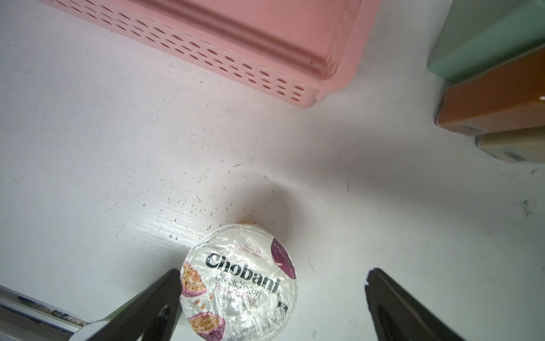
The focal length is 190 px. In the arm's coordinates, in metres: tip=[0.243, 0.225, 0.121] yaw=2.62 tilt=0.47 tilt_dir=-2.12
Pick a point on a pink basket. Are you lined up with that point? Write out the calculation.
Pink basket: at (284, 46)
Going straight down, the gripper lands at: (272, 238)
Offset right in the image ≈ 0.013 m
Offset up in the image ≈ 0.172 m
Image right, in the arm's axes = (cos(yaw), sin(yaw)) = (cos(2.62), sin(2.62)) = (-0.867, 0.498)
Image up, in the arm's axes = (-sin(yaw), cos(yaw)) = (-0.498, -0.867)
Move = offset right × image right + offset up × image up = 0.013 × (-0.867, 0.498) + 0.172 × (-0.498, -0.867) = (-0.097, -0.143) m
Target = tip + move = (0.243, 0.225) + (-0.097, -0.143) = (0.146, 0.082) m
Length of the move = √((-0.097)² + (-0.143)²) = 0.173 m
Lined up (within 0.02 m)? 0.173 ≥ 0.02, so no
